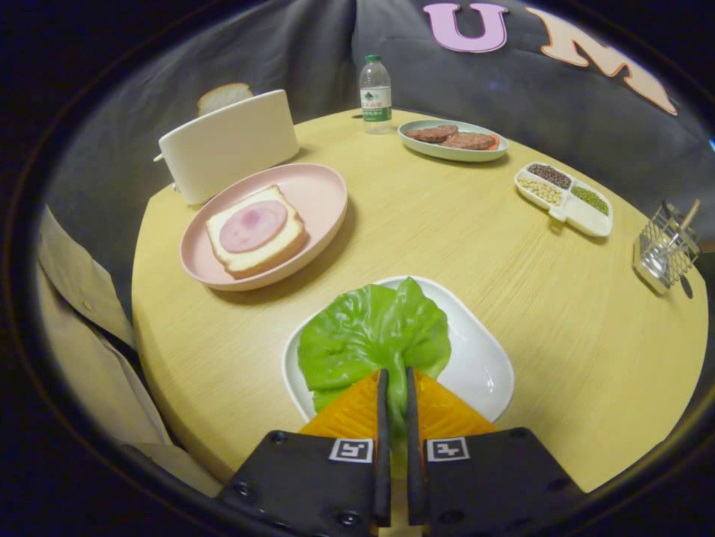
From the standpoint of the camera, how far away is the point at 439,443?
0.191 feet

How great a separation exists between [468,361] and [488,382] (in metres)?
0.025

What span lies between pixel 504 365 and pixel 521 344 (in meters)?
0.033

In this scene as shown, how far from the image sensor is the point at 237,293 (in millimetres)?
229

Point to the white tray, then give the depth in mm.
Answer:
(478, 358), 152 mm

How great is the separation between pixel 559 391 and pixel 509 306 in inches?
4.04

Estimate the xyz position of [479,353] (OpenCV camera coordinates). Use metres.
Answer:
(0.088, 0.073, 0.154)

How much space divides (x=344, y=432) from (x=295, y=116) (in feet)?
3.251

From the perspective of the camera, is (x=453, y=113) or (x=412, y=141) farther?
(x=453, y=113)

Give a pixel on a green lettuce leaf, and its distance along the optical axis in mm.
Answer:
(369,335), 155 mm

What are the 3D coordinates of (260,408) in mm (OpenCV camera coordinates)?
(-85, 124, 154)

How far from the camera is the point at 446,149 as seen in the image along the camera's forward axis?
0.996 feet

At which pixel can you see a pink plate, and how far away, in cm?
(321,195), 28.3 cm

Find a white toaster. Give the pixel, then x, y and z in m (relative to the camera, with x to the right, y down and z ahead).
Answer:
(231, 145), at (-0.208, -0.217, 0.296)

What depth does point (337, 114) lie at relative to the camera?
0.639 meters

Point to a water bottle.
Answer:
[376,95]

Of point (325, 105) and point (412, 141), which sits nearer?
point (412, 141)

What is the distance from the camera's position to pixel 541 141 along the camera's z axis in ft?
1.253

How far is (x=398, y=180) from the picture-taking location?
0.317 metres

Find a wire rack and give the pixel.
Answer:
(665, 249)

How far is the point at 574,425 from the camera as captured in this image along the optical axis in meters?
0.094

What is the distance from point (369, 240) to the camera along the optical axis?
0.823ft

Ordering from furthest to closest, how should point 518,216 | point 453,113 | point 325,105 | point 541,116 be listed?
point 325,105, point 453,113, point 541,116, point 518,216
